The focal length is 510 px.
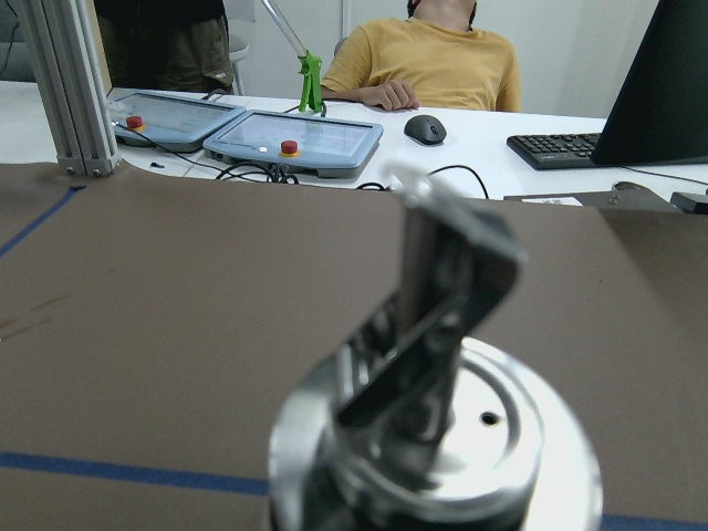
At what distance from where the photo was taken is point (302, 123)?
3.387 feet

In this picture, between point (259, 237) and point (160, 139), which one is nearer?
point (259, 237)

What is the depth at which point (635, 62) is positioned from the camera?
557 mm

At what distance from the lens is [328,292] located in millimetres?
458

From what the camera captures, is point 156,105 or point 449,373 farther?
point 156,105

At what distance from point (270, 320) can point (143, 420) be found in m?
0.125

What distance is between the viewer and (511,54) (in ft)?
4.806

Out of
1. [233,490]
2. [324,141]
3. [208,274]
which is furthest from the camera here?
[324,141]

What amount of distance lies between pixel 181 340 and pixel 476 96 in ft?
3.954

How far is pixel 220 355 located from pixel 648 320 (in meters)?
0.360

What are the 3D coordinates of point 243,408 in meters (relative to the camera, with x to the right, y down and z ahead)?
(-0.075, 0.098, 0.345)

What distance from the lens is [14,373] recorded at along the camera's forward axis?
36.3 centimetres

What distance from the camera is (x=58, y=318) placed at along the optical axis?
41.4 centimetres

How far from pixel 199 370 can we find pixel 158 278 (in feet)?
0.421

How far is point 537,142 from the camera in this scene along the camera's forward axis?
1.025 m

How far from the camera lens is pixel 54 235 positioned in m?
0.516

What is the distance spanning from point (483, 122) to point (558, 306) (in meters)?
0.811

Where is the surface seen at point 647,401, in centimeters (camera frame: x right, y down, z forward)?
(20.9, 9.8, 36.5)

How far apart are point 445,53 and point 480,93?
14.7 cm

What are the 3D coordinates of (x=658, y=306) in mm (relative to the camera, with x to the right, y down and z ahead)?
(272, 39, 457)

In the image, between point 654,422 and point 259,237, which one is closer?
point 654,422

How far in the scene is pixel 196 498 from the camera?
0.292 meters

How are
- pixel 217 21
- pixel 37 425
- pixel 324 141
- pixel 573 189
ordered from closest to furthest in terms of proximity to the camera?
pixel 37 425 → pixel 573 189 → pixel 324 141 → pixel 217 21
